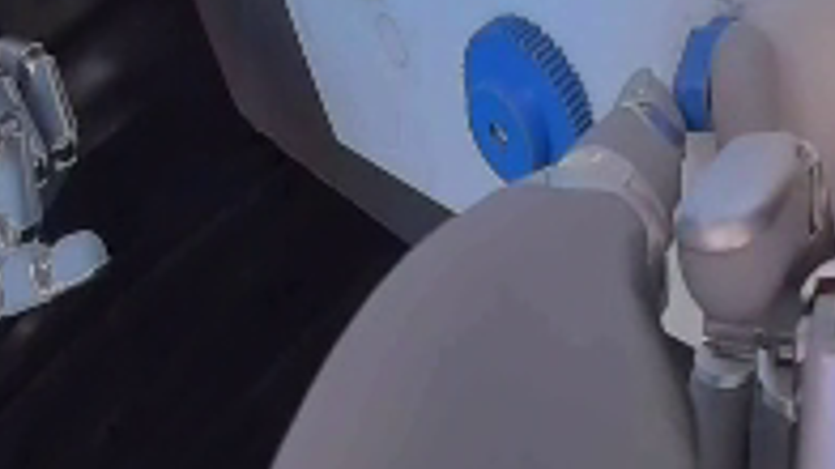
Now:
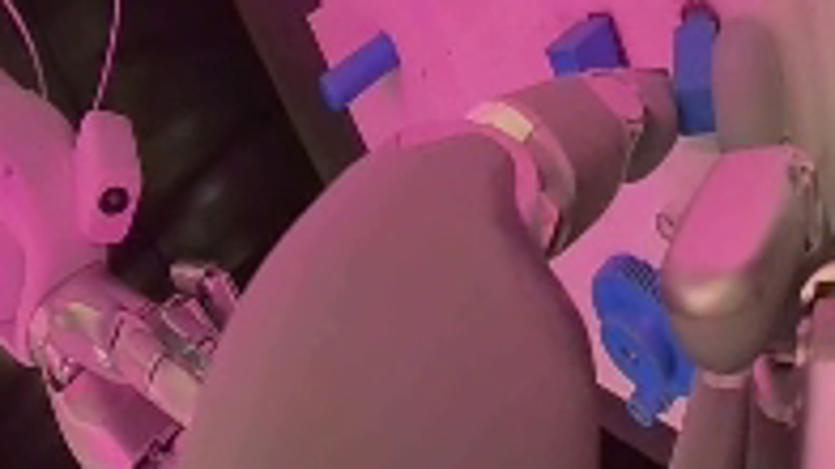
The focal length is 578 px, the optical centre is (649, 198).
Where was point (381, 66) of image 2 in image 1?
out of view
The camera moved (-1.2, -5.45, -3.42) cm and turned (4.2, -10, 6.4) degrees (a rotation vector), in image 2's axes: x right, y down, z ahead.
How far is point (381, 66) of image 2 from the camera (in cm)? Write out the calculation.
Match in image 1: out of view, so can't triangulate
Depth ≈ 26.3 cm
